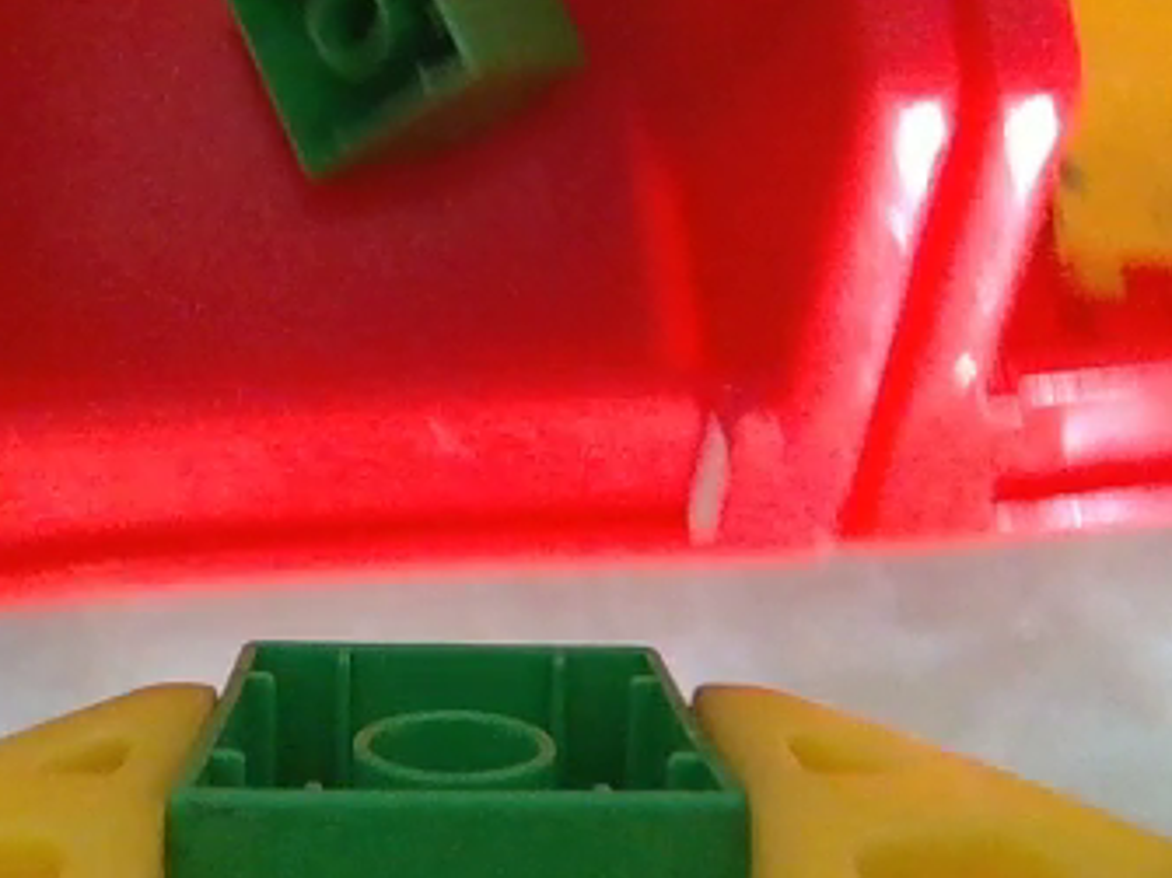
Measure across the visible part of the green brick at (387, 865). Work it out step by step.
Real span ≈ 2.9 cm
Opposite edges: (166, 865), (746, 865)
Span in the image = 746 - 166 = 580 px
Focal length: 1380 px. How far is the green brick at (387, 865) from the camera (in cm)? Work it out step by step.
Depth = focal length · real span / span in the image = 1380 · 2.9 / 580 = 6.9 cm
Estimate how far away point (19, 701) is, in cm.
17.9
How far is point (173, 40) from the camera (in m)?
0.20
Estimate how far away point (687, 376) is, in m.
0.15
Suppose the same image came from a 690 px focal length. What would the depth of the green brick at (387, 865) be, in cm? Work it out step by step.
Depth = focal length · real span / span in the image = 690 · 2.9 / 580 = 3.5 cm
